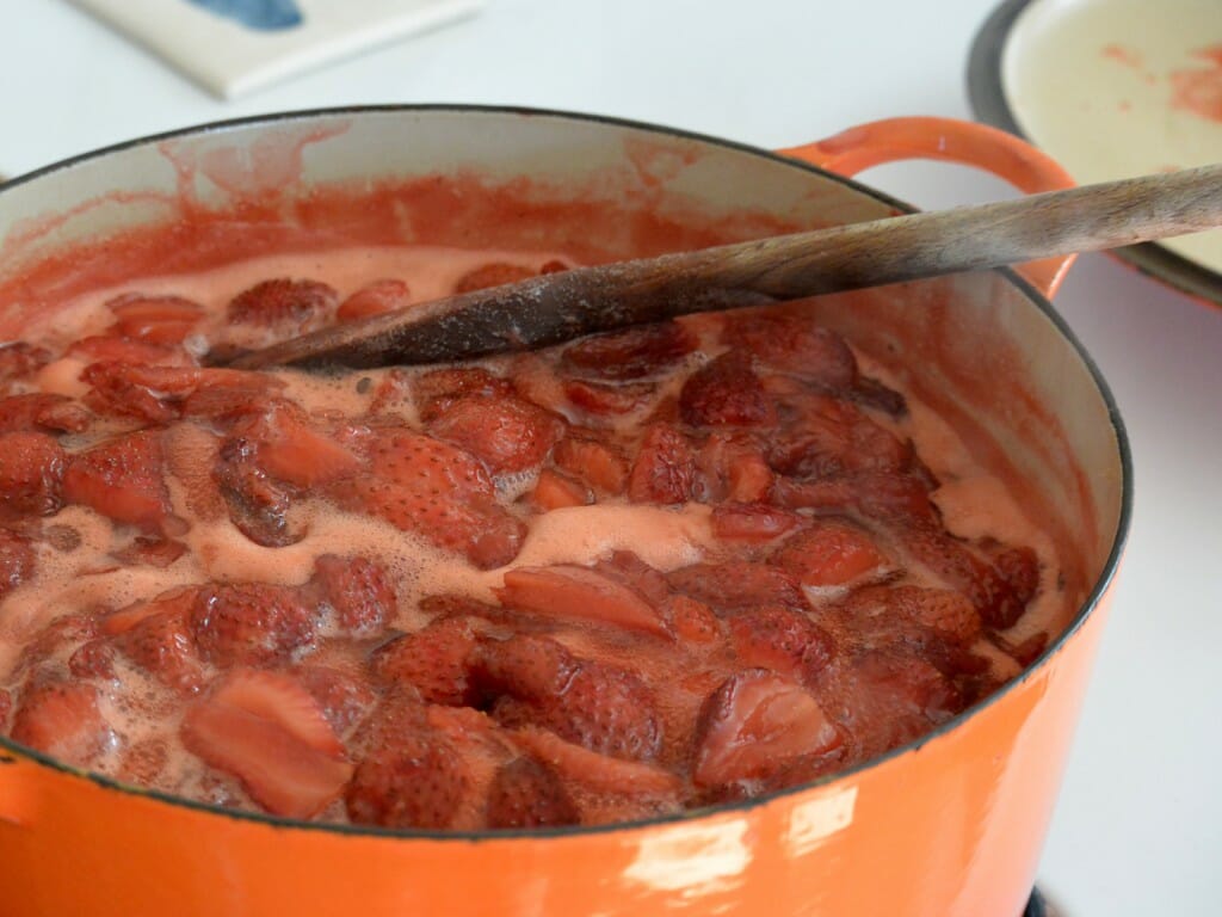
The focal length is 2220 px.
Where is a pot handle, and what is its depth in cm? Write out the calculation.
Position in the image: (949, 149)
Endpoints: (779, 149), (1071, 186)
Apparent span = sqrt((1071 - 779)^2 + (186 - 149)^2) = 294 px
Physical span ≈ 6.8 cm
Depth = focal length * physical span / apparent span = 2220 * 6.8 / 294 = 51.3 cm
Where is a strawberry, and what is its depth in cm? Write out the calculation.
Position in the image: (568, 695)
Endpoints: (470, 656), (661, 736)
Apparent span = sqrt((661 - 470)^2 + (736 - 656)^2) = 207 px
Physical span ≈ 4.0 cm
Depth = focal length * physical span / apparent span = 2220 * 4.0 / 207 = 42.9 cm
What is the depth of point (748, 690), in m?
0.418
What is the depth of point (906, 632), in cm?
46.4
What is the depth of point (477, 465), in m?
0.494
